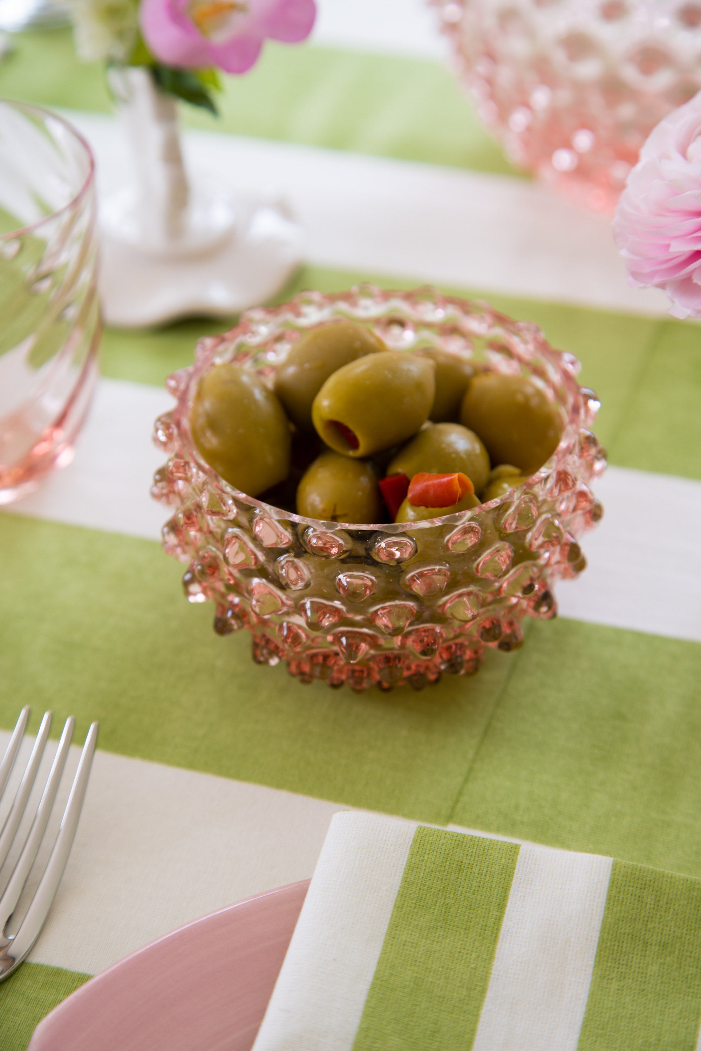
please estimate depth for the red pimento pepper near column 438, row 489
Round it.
14in
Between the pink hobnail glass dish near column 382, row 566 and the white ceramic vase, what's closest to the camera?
the pink hobnail glass dish
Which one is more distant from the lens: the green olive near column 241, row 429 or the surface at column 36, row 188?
the surface at column 36, row 188
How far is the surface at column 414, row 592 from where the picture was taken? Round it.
14in
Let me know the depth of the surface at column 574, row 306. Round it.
20in
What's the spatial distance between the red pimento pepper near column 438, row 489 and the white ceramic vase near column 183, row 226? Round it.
8in
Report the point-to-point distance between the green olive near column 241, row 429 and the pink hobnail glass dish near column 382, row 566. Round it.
2in
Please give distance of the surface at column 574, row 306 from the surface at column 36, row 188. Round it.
8in
